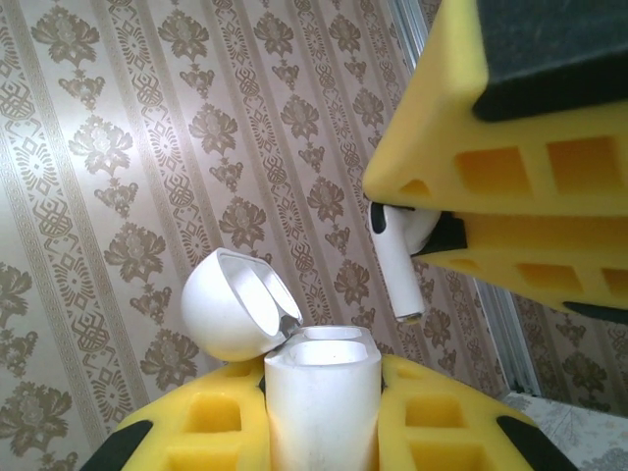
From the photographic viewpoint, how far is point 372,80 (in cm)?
68.2

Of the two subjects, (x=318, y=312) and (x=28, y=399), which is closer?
(x=28, y=399)

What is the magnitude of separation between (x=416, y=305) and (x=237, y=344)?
3.2 centimetres

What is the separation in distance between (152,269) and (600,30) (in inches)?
19.40

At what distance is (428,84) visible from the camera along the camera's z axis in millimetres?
52

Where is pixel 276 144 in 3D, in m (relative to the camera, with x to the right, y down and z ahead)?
(-0.062, -0.137, 0.572)

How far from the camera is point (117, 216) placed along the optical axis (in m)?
0.456

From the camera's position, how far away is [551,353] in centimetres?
68.1

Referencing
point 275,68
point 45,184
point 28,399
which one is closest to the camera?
point 28,399

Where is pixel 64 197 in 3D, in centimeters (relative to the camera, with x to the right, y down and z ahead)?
(-28.9, -4.4, 43.2)

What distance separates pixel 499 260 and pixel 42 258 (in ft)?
1.574

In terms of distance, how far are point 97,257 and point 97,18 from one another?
30.0 centimetres

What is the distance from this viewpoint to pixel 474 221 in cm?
7.7

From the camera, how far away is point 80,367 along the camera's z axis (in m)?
0.418

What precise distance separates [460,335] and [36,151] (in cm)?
69.8

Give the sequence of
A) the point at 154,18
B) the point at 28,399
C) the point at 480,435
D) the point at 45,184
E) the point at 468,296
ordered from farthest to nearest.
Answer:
the point at 468,296 > the point at 154,18 > the point at 45,184 > the point at 28,399 > the point at 480,435

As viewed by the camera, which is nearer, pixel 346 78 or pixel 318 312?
pixel 318 312

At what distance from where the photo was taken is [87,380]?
0.420m

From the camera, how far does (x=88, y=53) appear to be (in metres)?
0.463

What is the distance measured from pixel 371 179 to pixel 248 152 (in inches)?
19.72

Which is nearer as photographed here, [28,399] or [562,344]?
[28,399]

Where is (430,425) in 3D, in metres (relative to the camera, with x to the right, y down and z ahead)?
(0.021, 0.036, 0.071)

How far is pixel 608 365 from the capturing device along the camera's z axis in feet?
1.986
